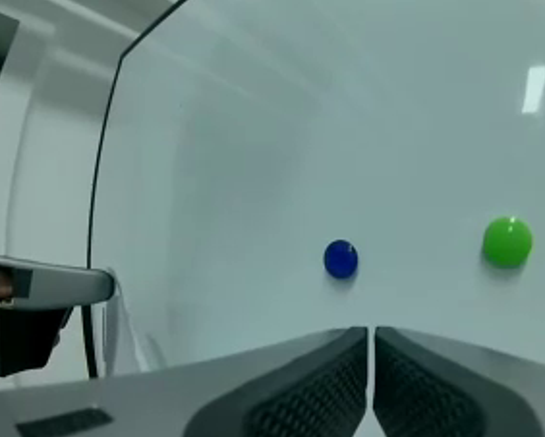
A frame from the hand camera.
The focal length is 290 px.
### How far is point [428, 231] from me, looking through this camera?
17.6 cm, roughly.

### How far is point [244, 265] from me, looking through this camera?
30.0 cm, roughly.

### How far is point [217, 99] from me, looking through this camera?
36.0 cm, roughly.

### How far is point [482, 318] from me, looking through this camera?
14.9 cm, roughly.

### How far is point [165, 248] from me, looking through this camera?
41.8 cm, roughly.

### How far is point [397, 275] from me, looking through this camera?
19.1 cm, roughly.

